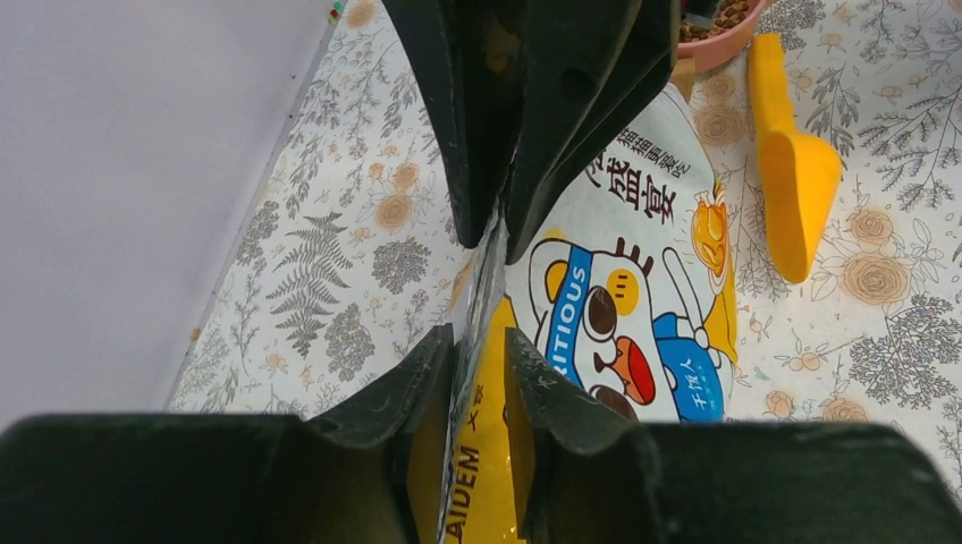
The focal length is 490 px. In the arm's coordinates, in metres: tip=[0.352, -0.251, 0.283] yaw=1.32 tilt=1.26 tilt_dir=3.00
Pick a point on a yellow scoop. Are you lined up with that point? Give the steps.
Yellow scoop: at (800, 163)
Where the gripper would land if lowered straight down: (476, 338)
Offset right in the picture ≈ 0.167 m
Offset up in the picture ≈ 0.161 m
Picture right, in the arm's axes = (cos(yaw), sin(yaw)) = (cos(1.32), sin(1.32)) = (0.248, 0.969)
Picture up, in the arm's axes = (-sin(yaw), cos(yaw)) = (-0.969, 0.248)
Move = offset right * picture right + offset up * picture up = 0.167 * (0.248, 0.969) + 0.161 * (-0.969, 0.248) = (-0.115, 0.202) m
Target = tip + move = (0.352, -0.251) + (-0.115, 0.202) = (0.237, -0.049) m
Distance to move = sqrt((-0.115)^2 + 0.202^2) = 0.232 m
Lined up (within 0.02 m)? 0.232 >= 0.02, so no
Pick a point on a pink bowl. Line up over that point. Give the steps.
Pink bowl: at (716, 50)
Where the gripper would land if lowered straight down: (476, 338)
Offset right in the picture ≈ 0.135 m
Offset up in the picture ≈ 0.288 m
Picture right, in the arm's axes = (cos(yaw), sin(yaw)) = (cos(1.32), sin(1.32)) = (0.248, 0.969)
Picture up, in the arm's axes = (-sin(yaw), cos(yaw)) = (-0.969, 0.248)
Move = offset right * picture right + offset up * picture up = 0.135 * (0.248, 0.969) + 0.288 * (-0.969, 0.248) = (-0.246, 0.202) m
Target = tip + move = (0.352, -0.251) + (-0.246, 0.202) = (0.106, -0.049) m
Distance to move = sqrt((-0.246)^2 + 0.202^2) = 0.318 m
Lined up to begin with (within 0.02 m)? 0.318 >= 0.02, so no
